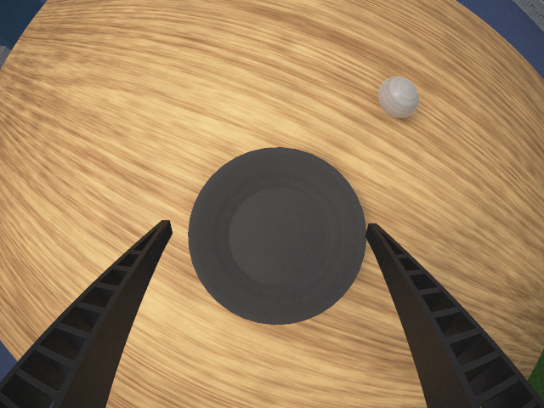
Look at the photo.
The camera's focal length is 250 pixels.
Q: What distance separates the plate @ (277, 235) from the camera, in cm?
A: It's roughly 22.2 cm from the lens.
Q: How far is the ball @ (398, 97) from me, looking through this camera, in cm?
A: 19.6 cm.
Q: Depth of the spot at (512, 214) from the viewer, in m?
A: Roughly 0.224 m from the viewpoint.
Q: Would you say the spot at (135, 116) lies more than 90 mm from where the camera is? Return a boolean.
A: True
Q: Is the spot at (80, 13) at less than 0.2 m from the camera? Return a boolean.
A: False
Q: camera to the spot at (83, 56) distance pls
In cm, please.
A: 24.4 cm.
